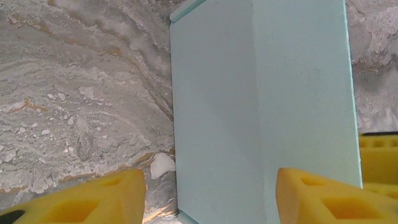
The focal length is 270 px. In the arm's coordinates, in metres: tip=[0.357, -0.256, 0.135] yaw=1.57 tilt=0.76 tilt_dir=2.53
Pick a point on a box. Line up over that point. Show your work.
Box: at (258, 88)
Going straight down, the gripper lands at: (132, 152)
Error right in the image: about 0.034 m
Error up in the image: about 0.037 m
Image right, in the arm's axes = (cos(yaw), sin(yaw)) = (cos(1.57), sin(1.57)) = (0.001, 1.000)
Image up, in the arm's axes = (-sin(yaw), cos(yaw)) = (-1.000, 0.001)
Move = error right * image right + error up * image up = 0.034 * (0.001, 1.000) + 0.037 * (-1.000, 0.001) = (-0.037, 0.034) m
New position = tip + move = (0.357, -0.256) + (-0.037, 0.034) = (0.320, -0.222) m
Distance to move = sqrt((-0.037)^2 + 0.034^2) = 0.050 m
Lined up before the move (within 0.02 m)? 0.050 >= 0.02, so no
